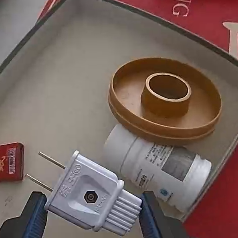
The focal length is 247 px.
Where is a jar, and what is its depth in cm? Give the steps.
Location: (157, 167)
Opposite edges: (142, 189), (163, 146)
Size in pixels = sqrt((163 - 142)^2 + (189 - 146)^2) = 48 px
Real size: about 3.0 cm
Depth = focal length * real size / size in pixels = 247 * 3.0 / 48 = 15.4 cm
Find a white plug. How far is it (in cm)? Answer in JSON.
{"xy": [92, 199], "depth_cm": 11.0}
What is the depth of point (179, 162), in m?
0.145
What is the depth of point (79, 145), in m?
0.210
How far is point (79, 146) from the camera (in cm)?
20.9
